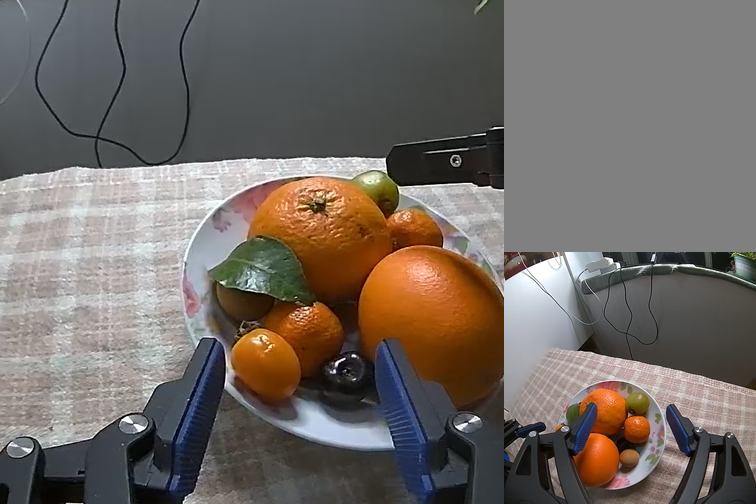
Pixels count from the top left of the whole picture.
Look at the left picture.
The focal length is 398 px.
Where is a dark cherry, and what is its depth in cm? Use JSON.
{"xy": [345, 370], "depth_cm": 15.9}
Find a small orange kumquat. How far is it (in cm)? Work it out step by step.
Location: (265, 363)
Opposite edges: (235, 343), (297, 387)
Size in pixels = √((297 − 235)² + (387 − 343)²) = 76 px
Actual size ≈ 3.0 cm
Depth = focal length × actual size / size in pixels = 398 × 3.0 / 76 = 15.7 cm
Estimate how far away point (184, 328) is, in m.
0.199
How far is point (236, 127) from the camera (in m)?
0.598
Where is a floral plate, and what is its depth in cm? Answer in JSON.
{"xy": [196, 269], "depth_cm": 18.8}
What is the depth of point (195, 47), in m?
0.479
